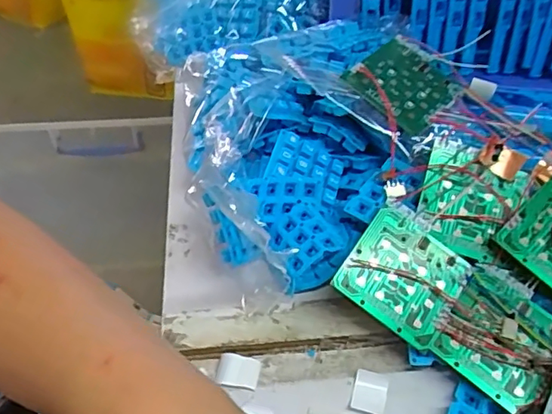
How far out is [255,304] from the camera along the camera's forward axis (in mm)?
365

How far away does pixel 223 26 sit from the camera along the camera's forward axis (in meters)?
0.563

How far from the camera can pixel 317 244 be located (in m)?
0.362

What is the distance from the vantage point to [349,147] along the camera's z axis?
42.1 cm

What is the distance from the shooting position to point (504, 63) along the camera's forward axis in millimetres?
544

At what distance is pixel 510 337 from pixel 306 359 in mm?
128

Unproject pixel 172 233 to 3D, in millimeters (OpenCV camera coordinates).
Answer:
(-80, 21, 419)

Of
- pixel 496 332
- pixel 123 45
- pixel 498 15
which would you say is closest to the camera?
pixel 496 332

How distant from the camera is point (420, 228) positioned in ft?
1.166

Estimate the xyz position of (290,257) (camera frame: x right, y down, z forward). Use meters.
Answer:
(0.010, 0.033, 0.359)

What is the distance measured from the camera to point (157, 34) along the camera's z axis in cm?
56.0

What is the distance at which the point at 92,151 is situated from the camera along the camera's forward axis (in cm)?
107.0

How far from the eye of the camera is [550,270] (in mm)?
342

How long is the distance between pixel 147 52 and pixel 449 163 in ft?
1.185

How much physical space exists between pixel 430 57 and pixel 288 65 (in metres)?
0.110

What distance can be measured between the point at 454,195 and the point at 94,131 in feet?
2.673

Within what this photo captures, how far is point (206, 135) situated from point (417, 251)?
19.0 cm

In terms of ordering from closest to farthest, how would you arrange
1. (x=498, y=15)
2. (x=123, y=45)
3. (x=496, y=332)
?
(x=496, y=332), (x=498, y=15), (x=123, y=45)

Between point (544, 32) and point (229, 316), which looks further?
point (544, 32)

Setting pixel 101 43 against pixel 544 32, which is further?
pixel 101 43

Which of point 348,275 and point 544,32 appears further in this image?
point 544,32

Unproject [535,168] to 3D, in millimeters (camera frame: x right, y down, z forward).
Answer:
(178, -27, 370)

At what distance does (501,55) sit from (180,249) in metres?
0.373
